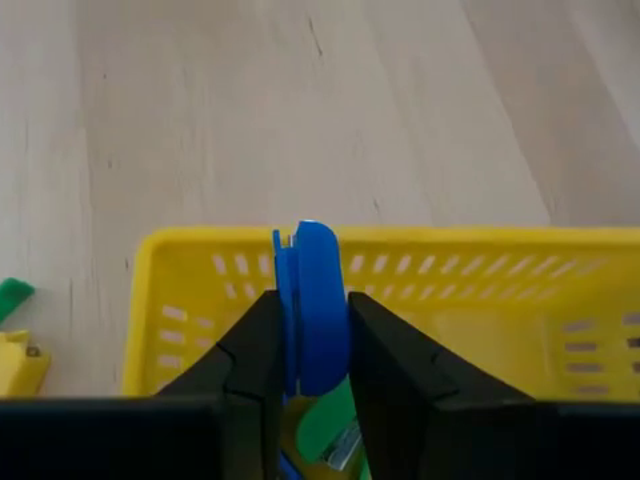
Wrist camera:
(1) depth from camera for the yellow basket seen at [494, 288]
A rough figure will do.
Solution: Roughly 0.16 metres
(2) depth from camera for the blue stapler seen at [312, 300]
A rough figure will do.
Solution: Roughly 0.09 metres
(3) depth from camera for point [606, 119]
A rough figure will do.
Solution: Roughly 0.21 metres
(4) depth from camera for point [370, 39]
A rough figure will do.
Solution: Roughly 0.21 metres
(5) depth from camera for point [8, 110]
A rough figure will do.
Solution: Roughly 0.19 metres
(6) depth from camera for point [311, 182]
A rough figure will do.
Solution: Roughly 0.19 metres
